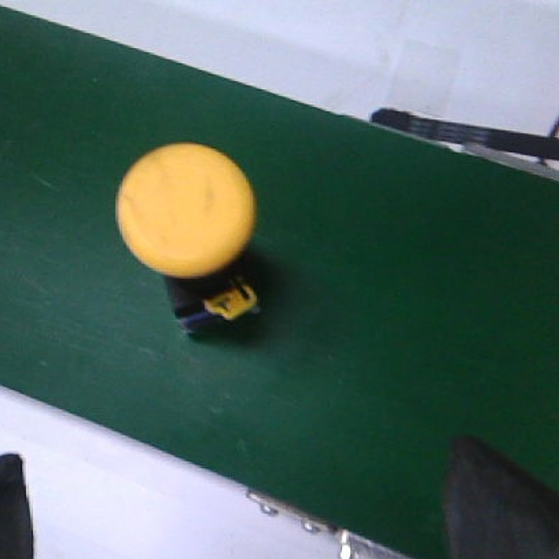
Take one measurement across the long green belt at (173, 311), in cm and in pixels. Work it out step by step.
Actual size ≈ 14.5 cm
Endpoints: (134, 436), (244, 86)
Size in the image = √((244 - 134)² + (436 - 86)²) = 367 px
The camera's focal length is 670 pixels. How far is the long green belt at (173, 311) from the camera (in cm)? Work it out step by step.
Distance from the camera = focal length × actual size / size in the image = 670 × 14.5 / 367 = 26.5 cm
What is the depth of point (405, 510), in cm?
23.0
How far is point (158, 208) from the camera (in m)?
0.183
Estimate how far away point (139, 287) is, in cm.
25.5
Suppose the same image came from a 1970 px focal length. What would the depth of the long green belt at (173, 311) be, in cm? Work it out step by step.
Distance from the camera = focal length × actual size / size in the image = 1970 × 14.5 / 367 = 77.8 cm
